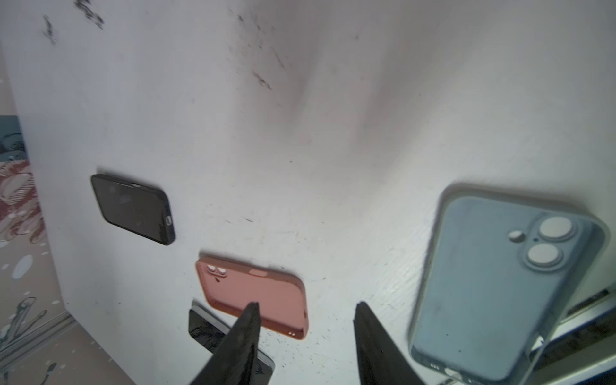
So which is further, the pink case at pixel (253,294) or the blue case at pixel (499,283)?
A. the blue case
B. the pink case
B.
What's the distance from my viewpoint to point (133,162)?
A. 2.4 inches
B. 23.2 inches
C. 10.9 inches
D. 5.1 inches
C.
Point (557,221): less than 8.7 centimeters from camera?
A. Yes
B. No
B.
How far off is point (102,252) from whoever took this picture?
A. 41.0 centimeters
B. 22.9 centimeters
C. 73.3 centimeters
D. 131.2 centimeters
A.
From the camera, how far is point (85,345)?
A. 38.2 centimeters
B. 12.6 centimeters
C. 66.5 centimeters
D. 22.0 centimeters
C.
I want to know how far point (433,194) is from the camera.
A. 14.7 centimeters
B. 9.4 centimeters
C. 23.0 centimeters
A.
